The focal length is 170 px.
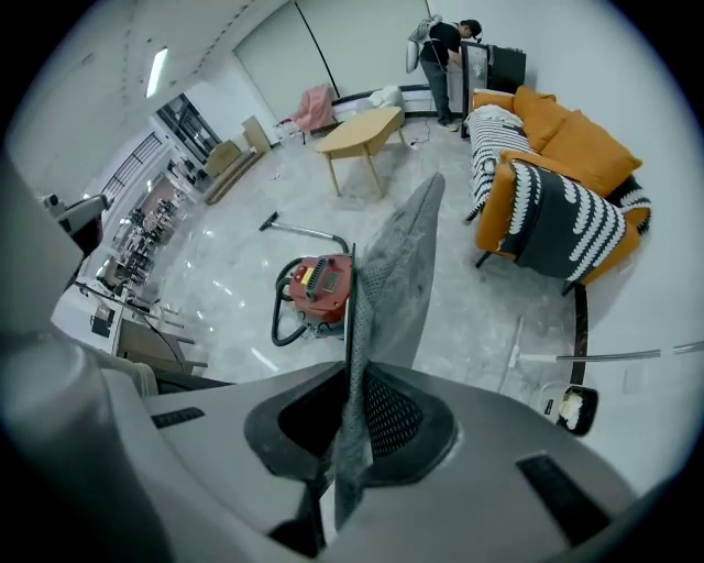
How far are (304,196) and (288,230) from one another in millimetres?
478

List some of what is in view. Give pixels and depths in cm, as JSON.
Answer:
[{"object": "vacuum cleaner", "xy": [322, 285], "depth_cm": 49.3}]

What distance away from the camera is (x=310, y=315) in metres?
0.543

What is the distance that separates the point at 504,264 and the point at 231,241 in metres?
2.575

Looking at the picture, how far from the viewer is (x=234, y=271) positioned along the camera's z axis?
4.820 feet

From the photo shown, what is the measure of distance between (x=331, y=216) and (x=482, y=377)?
4.695 feet

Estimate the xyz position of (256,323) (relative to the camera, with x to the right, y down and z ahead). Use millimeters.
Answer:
(-681, 288, 1096)

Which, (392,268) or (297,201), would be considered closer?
(392,268)

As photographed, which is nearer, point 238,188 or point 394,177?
point 394,177

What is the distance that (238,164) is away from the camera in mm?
3208

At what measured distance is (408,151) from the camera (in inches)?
56.07

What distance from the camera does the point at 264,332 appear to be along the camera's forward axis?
1044 millimetres

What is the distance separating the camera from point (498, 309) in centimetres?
66.0

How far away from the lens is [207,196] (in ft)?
9.903

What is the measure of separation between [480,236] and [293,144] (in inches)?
155.78

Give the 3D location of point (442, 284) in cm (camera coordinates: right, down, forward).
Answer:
(47.9, 0.1, 80.9)

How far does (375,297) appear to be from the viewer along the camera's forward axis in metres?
0.101

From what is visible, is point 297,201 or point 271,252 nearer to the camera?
point 271,252
